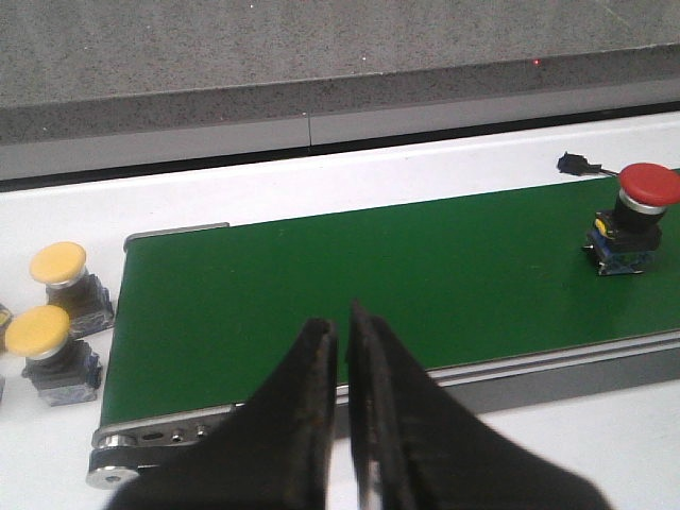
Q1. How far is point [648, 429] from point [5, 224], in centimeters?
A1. The distance is about 57.5 cm.

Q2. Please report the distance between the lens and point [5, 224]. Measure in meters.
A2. I'd estimate 0.511 m.

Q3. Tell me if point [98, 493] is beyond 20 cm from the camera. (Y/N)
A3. Y.

